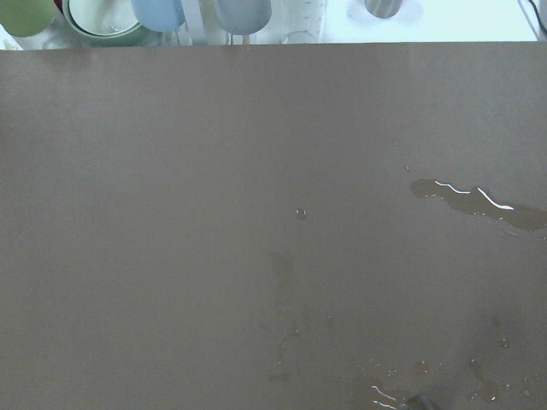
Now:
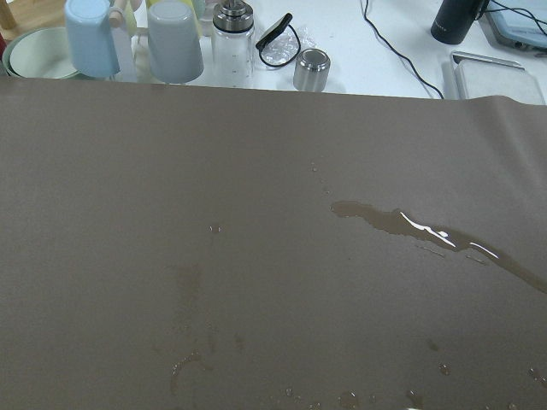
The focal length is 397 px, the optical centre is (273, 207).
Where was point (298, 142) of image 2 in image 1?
[378, 111]
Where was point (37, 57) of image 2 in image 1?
[93, 0]
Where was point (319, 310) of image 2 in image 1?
[397, 292]
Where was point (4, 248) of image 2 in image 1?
[125, 240]
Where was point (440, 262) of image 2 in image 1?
[513, 243]
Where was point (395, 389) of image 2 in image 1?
[460, 360]
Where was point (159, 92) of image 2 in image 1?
[232, 56]
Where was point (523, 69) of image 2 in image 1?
out of view
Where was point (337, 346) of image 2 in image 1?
[412, 323]
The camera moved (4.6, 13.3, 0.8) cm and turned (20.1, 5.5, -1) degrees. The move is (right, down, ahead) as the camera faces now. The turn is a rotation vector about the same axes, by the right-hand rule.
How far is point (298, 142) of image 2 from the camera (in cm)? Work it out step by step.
In image 1: (378, 111)
Lens distortion: small
With the camera's turn undone = (378, 111) rotated by (-20.1, -5.5, 1) degrees = (336, 254)
Parallax in y = 254 − 142 = 112 px
Pixels from centre = 254 − 207 = 47 px
Depth = (focal length × move down − pixels from centre × move ahead) ÷ parallax = (397 × 13.3 − 47 × 0.8) ÷ 112 = (5280.1 − 37.6) ÷ 112 = 5242.5 ÷ 112 = 46.8 cm
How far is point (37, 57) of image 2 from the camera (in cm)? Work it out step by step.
In image 1: (93, 0)
Lens distortion: small
With the camera's turn undone = (93, 0) rotated by (-20.1, -5.5, 1) degrees = (70, 147)
Parallax in y = 147 − 57 = 90 px
Pixels from centre = 147 − 207 = -60 px
Depth = (focal length × move down − pixels from centre × move ahead) ÷ parallax = (397 × 13.3 − (-60) × 0.8) ÷ 90 = (5280.1 − (-48)) ÷ 90 = 5328.1 ÷ 90 = 59.2 cm
